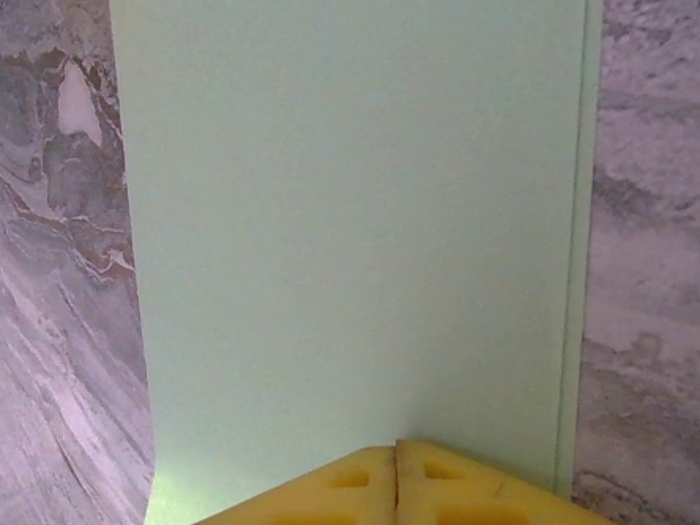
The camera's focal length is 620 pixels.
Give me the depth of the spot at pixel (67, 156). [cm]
15.5 centimeters.

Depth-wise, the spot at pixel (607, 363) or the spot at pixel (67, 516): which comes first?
The spot at pixel (607, 363).

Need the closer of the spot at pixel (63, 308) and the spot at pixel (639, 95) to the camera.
The spot at pixel (639, 95).

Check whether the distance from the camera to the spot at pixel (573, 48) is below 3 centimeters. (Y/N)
N.

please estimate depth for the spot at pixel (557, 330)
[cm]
7.3 centimeters.

